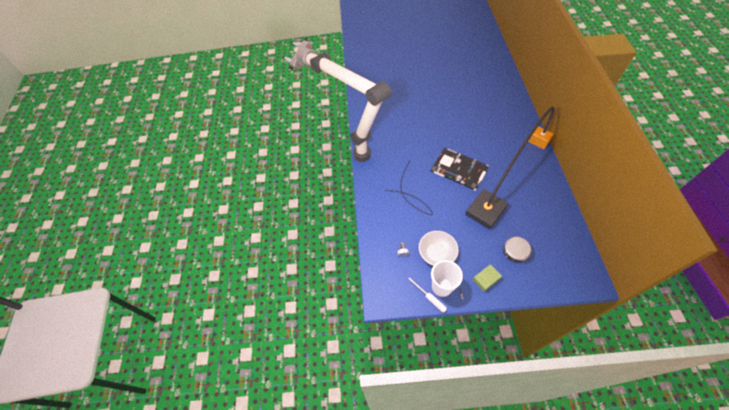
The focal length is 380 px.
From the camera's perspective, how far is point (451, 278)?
1.20 metres

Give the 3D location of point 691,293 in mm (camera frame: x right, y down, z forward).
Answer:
(1850, 499, 2126)

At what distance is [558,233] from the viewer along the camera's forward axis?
1310mm

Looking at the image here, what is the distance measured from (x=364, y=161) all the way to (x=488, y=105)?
622 mm

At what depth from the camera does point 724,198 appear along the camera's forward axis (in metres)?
2.05

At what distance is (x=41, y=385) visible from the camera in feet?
5.16

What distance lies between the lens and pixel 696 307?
6.834ft

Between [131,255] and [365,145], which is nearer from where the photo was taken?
[365,145]

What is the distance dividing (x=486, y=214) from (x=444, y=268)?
27.7cm

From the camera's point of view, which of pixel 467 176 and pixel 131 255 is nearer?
pixel 467 176

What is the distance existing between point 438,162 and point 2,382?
2035 millimetres

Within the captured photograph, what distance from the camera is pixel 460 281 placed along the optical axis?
1.12m

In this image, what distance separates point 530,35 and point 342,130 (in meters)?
1.54

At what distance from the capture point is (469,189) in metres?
1.42

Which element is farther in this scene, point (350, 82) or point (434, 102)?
point (434, 102)

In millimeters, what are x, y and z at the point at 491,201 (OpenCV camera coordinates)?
(442, -13, 1307)

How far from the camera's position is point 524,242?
125.9cm
